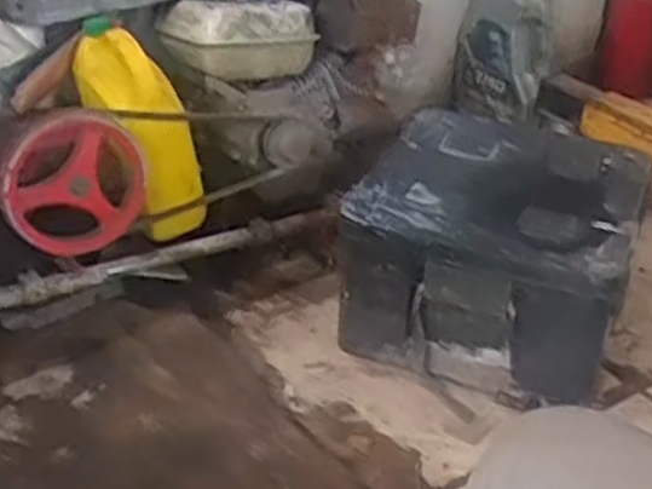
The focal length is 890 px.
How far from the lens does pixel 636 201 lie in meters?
1.23

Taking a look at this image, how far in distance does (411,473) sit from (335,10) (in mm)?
666

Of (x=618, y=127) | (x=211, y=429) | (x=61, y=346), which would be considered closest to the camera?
(x=211, y=429)

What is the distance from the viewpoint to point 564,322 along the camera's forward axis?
1.14m

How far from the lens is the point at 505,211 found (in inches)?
46.11

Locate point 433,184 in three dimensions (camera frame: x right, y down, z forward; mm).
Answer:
(148, -82, 1224)

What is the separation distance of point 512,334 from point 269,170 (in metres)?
0.44

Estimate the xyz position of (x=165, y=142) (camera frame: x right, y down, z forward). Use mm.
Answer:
(-217, -138, 1216)

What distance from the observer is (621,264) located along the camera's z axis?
1096mm

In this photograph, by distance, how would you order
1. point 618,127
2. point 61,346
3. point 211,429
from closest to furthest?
point 211,429
point 61,346
point 618,127

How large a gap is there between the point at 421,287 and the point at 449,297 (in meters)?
0.04

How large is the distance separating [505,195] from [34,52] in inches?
27.33

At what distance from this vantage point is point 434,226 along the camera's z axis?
1.14 meters

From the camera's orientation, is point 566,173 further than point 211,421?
Yes

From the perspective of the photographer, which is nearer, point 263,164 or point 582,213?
point 582,213

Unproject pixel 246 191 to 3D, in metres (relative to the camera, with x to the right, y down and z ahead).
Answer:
(-0.122, -0.080, 1.369)

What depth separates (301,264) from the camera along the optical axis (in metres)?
1.50

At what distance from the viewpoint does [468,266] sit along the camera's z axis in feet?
3.69

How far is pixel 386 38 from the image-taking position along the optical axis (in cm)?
136.9

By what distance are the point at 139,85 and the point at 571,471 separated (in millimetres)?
895

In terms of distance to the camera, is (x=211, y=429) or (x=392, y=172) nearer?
(x=211, y=429)

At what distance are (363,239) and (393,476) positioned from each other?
0.30 m

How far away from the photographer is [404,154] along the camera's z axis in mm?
1316
